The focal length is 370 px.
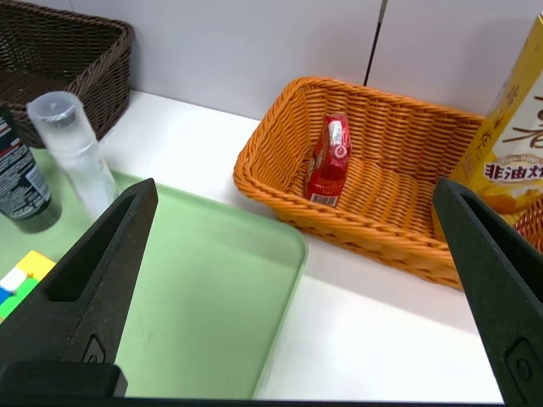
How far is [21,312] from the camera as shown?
72mm

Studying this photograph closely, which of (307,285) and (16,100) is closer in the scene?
(307,285)

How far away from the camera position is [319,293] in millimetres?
364

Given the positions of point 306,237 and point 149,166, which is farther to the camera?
point 149,166

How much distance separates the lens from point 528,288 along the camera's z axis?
82 mm

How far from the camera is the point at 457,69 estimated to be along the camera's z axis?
0.376 metres

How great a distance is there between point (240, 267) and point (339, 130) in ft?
0.545

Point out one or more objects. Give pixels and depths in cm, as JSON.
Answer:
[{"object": "orange basket", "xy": [293, 198], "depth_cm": 31.6}, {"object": "red packet", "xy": [327, 158], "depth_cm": 34.6}]

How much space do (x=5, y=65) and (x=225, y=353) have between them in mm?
582

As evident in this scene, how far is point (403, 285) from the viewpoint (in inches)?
14.68

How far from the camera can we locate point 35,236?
15.47 inches

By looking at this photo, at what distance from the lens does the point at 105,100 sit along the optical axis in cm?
46.3

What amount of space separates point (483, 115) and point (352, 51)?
15.7cm

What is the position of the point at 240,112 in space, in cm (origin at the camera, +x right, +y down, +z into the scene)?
(-4.5, -13.0, 52.4)

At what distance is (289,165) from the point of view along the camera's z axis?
17.00 inches

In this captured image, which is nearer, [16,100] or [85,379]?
[85,379]

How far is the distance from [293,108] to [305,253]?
167 mm

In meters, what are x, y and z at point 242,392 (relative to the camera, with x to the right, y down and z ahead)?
(-0.024, 0.155, 0.299)
